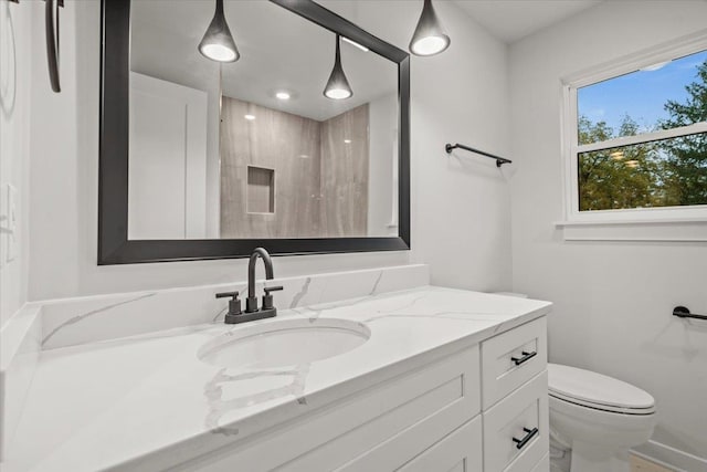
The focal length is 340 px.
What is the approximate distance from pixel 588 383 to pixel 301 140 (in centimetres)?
165

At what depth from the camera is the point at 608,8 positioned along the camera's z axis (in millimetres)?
1908

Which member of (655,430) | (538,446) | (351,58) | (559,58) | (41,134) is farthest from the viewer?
(559,58)

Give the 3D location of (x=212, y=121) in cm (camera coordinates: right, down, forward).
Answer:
(-43, -35, 104)

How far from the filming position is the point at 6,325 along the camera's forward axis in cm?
56

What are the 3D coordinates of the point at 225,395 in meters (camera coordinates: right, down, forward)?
(-0.20, 0.24, 0.52)

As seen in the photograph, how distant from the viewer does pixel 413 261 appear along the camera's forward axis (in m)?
1.62

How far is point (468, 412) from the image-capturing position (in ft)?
2.76

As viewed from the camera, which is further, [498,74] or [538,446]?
[498,74]

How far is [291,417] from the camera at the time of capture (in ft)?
1.68

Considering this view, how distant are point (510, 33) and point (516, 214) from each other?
1173 millimetres

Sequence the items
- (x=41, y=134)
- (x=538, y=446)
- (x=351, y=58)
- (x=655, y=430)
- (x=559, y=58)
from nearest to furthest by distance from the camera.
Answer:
(x=41, y=134)
(x=538, y=446)
(x=351, y=58)
(x=655, y=430)
(x=559, y=58)

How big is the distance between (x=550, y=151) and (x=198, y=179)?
2.05 meters

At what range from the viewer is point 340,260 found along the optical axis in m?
1.35

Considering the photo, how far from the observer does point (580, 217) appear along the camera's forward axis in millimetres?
2053

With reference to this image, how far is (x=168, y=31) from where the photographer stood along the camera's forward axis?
0.96 m

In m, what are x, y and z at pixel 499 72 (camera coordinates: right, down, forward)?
(0.97, -1.08, 2.26)

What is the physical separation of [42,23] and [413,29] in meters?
1.43

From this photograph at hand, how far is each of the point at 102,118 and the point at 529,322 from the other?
4.43 ft

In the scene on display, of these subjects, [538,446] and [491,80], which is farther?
[491,80]

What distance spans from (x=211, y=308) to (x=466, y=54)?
1.94 metres

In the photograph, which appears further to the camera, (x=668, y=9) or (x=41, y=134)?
(x=668, y=9)

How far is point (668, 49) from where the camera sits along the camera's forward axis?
5.77 feet
